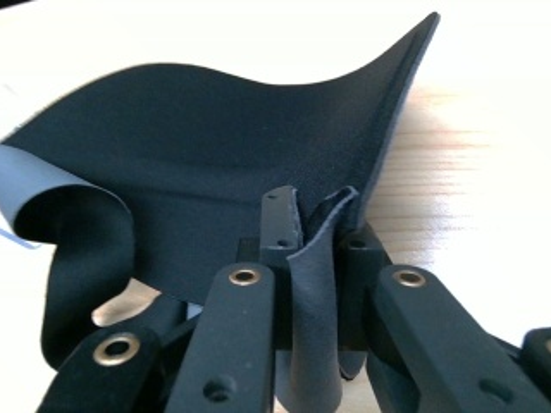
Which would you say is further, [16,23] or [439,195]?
[16,23]

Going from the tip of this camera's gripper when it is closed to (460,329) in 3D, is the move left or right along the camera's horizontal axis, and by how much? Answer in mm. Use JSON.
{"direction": "right", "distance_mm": 21}

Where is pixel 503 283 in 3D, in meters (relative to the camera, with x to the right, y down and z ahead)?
(0.077, 0.026, 0.125)

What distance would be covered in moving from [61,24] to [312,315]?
1.550 ft

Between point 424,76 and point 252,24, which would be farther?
point 252,24

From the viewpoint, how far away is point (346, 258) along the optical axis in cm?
8.1

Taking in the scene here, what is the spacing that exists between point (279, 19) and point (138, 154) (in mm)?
148

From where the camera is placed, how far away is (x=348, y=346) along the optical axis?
83 mm

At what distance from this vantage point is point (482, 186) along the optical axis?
0.145 meters

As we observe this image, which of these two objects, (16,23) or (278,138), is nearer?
(278,138)

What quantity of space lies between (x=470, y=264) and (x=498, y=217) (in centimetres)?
2.2

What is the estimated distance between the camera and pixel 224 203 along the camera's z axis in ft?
0.588

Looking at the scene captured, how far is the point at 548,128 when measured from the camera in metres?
0.150

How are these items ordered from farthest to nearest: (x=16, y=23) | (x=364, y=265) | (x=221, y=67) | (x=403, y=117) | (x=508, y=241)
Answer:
(x=16, y=23) > (x=221, y=67) > (x=403, y=117) > (x=508, y=241) > (x=364, y=265)

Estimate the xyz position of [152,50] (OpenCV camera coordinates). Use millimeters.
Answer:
(-103, -130, 310)

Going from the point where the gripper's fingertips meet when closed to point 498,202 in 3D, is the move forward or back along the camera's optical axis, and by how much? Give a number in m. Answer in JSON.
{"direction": "forward", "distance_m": 0.028}

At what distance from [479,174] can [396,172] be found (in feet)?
0.104

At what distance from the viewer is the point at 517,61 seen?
17.2cm

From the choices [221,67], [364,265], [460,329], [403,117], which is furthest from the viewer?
[221,67]

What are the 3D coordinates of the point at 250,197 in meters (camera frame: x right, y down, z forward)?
(-0.012, -0.004, 0.177)

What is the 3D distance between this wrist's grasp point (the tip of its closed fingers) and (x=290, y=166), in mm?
71

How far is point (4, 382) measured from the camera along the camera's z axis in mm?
172

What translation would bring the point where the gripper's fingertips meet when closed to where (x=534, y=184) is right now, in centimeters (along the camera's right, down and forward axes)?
(8.8, -1.4, 2.7)

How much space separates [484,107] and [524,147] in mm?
26

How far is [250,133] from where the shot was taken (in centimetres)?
19.4

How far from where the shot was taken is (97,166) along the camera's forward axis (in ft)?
0.671

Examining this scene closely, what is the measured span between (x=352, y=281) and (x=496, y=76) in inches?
5.71
